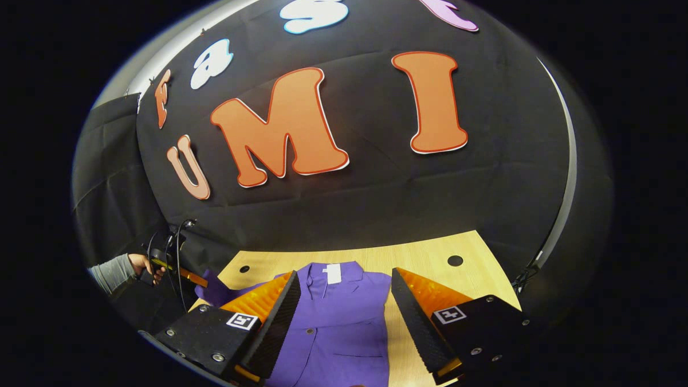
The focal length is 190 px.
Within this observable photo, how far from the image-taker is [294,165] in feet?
1.52

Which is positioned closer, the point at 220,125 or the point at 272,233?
the point at 220,125

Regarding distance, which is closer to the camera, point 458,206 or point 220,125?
point 220,125

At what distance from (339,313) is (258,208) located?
1.499ft

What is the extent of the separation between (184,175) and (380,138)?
751mm

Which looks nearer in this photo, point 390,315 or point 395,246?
point 390,315

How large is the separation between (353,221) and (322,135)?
0.32 meters

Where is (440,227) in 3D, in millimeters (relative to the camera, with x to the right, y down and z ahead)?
(342, 135, 577)

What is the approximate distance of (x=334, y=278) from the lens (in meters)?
0.54

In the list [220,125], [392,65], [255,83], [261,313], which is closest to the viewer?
[261,313]

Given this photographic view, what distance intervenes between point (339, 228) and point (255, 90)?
1.756 feet

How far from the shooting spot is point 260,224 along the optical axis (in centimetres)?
63.6

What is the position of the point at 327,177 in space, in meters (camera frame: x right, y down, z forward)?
(-0.043, -0.048, 0.482)

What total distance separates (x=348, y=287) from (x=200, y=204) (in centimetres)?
69.1

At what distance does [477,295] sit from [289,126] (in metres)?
0.70

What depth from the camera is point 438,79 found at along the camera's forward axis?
0.30 metres

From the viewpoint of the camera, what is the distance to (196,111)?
1.251 feet

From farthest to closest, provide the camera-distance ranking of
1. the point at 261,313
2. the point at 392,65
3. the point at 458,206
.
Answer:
the point at 458,206
the point at 392,65
the point at 261,313

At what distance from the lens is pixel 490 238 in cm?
58.0

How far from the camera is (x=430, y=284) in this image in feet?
0.35

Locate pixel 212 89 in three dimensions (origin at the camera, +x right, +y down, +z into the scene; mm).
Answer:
(-374, -346, 344)

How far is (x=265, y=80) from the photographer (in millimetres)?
335

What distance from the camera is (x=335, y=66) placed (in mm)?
315
